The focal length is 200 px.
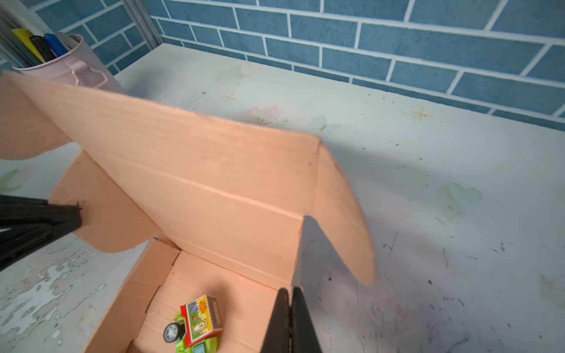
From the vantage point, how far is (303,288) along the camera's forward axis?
8.03 inches

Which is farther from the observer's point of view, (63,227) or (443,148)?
(443,148)

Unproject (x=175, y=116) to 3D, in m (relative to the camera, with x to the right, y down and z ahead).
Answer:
(-0.040, -0.023, 0.071)

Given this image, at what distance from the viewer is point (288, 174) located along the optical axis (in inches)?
2.88

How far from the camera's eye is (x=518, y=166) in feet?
0.82

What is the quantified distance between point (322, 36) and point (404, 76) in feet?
0.50

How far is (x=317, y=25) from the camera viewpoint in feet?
1.11

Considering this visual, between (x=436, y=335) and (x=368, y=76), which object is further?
(x=368, y=76)

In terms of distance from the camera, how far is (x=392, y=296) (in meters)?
0.19

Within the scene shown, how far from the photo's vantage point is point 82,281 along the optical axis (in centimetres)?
23.2

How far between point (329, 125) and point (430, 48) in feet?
0.56

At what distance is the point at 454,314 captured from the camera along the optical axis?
0.18m

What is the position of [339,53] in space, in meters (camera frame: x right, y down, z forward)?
(0.093, -0.218, 0.355)

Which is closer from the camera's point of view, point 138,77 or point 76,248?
point 76,248

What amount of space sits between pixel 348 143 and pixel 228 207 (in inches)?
9.19

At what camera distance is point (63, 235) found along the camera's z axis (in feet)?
0.42

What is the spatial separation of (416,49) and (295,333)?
376 mm
